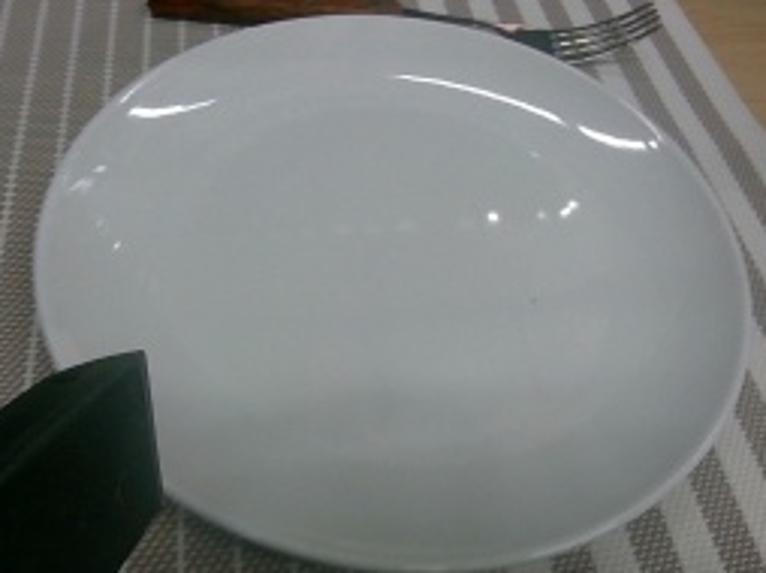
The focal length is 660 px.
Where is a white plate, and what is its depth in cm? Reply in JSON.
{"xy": [402, 245], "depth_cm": 20.6}
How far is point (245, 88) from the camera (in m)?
0.222
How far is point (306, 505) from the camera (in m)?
0.148
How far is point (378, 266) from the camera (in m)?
0.200
